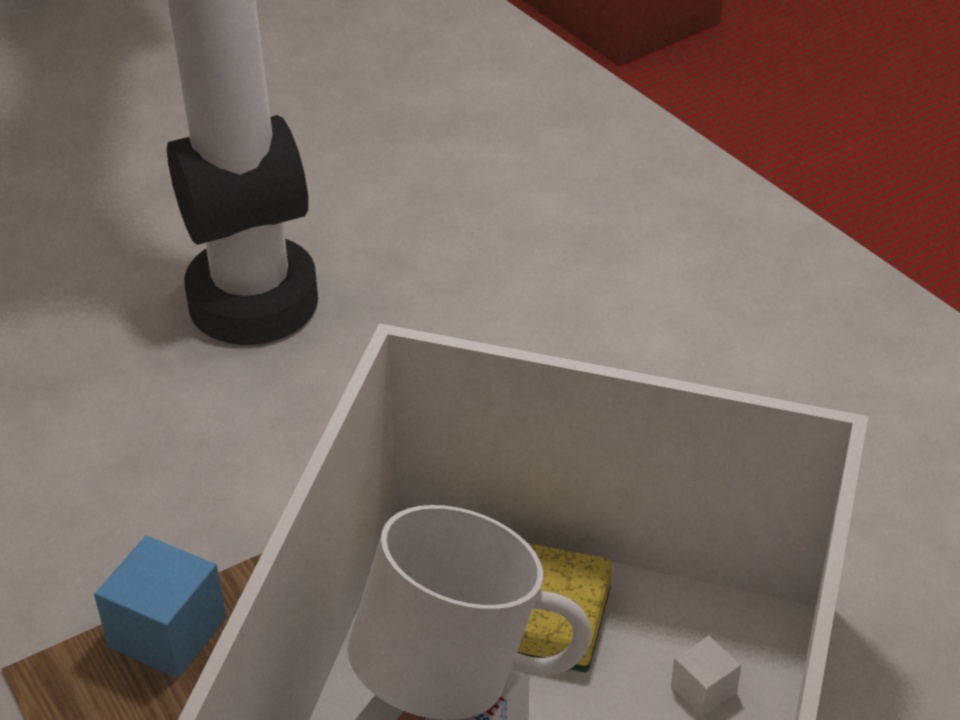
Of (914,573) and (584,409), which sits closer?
(584,409)

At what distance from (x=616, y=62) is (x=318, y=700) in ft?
6.429

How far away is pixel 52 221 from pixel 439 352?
0.508 meters

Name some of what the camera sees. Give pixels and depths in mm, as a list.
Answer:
- block (705, 675): 1001 mm

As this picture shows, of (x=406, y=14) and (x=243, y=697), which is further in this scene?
(x=406, y=14)

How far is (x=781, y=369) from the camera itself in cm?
124.8

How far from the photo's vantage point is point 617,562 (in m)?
1.103

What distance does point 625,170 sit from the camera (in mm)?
1434

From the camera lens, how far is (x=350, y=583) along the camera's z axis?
3.437 ft

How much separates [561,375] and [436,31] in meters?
0.687

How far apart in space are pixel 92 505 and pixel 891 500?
0.553 meters

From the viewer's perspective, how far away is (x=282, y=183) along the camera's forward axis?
1.198 meters

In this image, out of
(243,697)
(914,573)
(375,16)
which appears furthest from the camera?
(375,16)

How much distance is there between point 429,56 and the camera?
1569 millimetres

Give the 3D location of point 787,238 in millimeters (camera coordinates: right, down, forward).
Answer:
(252, -100, 1363)

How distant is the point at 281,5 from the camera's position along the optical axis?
164.0cm

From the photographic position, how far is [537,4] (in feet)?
9.661

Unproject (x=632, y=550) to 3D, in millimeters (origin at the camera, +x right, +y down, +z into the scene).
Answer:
(100, 125, 1091)
